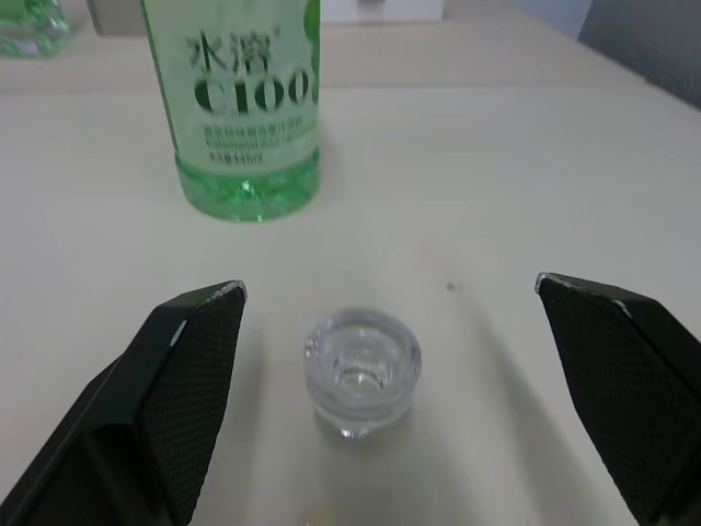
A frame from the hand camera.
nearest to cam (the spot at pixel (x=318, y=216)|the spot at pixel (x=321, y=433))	the spot at pixel (x=321, y=433)
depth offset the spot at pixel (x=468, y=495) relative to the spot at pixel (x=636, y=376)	3.6 cm
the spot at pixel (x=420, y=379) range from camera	12.6 cm
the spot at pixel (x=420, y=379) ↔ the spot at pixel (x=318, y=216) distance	8.6 cm
